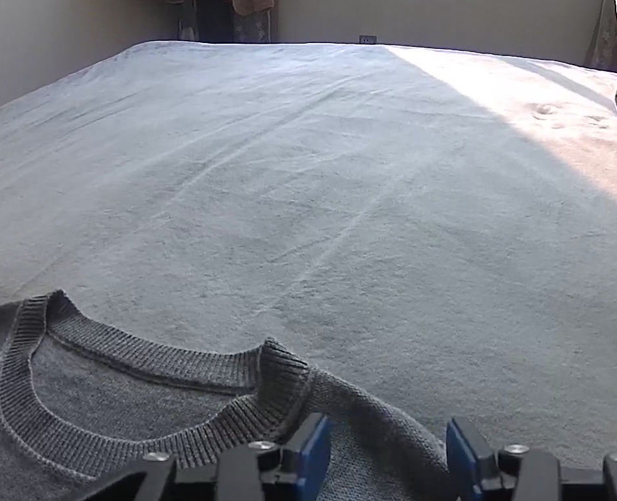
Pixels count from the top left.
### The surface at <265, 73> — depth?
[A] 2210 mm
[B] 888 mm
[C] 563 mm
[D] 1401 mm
B

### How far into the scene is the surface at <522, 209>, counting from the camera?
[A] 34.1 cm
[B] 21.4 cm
A

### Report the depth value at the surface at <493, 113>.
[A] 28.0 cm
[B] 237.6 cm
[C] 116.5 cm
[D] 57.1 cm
D

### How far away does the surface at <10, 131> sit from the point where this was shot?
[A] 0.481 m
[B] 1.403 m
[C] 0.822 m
C

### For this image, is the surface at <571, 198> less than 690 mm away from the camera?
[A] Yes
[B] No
A

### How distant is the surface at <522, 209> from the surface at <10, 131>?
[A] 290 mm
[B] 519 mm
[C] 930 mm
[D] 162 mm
C

